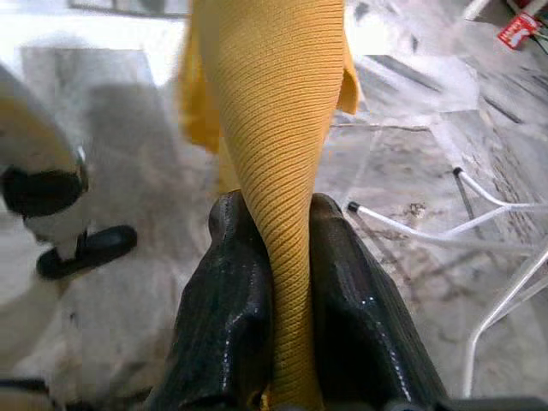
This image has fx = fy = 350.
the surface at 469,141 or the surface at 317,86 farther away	the surface at 469,141
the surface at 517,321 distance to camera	0.942 m
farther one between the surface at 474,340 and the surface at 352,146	the surface at 352,146
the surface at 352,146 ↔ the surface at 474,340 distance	0.596 m
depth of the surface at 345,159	1.028 m
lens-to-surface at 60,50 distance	0.900 m
